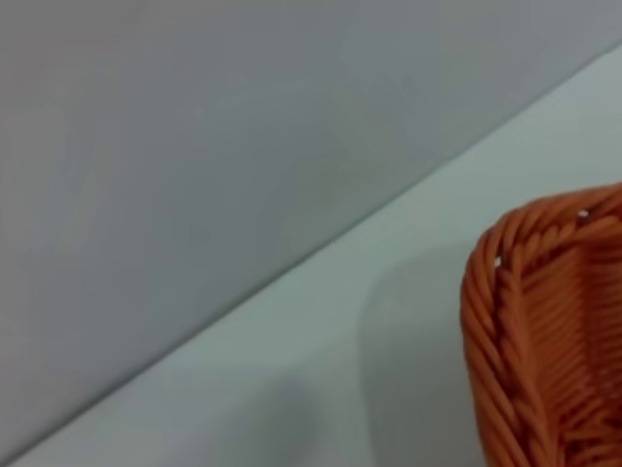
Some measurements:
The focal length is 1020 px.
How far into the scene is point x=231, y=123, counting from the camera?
30.6 cm
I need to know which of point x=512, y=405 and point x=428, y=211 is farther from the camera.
point x=428, y=211
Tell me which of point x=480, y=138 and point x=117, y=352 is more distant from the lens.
point x=480, y=138
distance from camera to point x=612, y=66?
43.9 cm
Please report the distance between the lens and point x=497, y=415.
26.3 cm
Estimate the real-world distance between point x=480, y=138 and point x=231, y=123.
15.3 cm
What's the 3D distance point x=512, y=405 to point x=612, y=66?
22.3 cm
